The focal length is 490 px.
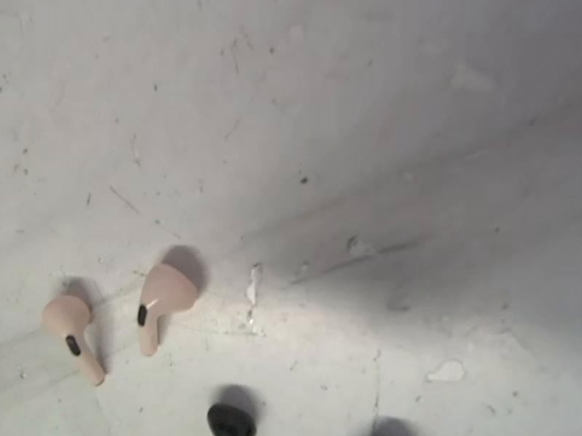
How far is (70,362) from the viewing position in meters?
0.167

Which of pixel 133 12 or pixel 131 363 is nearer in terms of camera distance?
pixel 133 12

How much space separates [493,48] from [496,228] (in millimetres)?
41

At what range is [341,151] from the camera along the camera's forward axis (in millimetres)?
136

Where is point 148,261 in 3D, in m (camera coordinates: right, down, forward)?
(-0.047, 0.013, 0.152)

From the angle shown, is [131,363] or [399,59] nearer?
[399,59]

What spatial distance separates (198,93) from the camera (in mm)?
138

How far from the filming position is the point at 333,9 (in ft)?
0.422

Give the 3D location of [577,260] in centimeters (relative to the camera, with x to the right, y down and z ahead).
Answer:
(6.8, 1.0, 13.4)

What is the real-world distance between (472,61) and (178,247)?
9.1 cm

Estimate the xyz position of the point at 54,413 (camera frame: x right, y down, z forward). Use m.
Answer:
(-0.092, 0.071, 0.173)

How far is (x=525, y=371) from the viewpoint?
0.141 metres

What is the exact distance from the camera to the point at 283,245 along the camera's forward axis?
0.144 m

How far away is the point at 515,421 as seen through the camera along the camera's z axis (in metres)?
0.145

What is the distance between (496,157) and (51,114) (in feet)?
0.416

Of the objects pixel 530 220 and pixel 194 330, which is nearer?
pixel 530 220

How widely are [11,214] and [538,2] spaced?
0.161 metres

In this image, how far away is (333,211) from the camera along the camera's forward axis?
0.458ft

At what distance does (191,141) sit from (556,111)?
0.090m

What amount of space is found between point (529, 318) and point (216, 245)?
85 mm

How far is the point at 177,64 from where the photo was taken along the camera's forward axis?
13.7cm
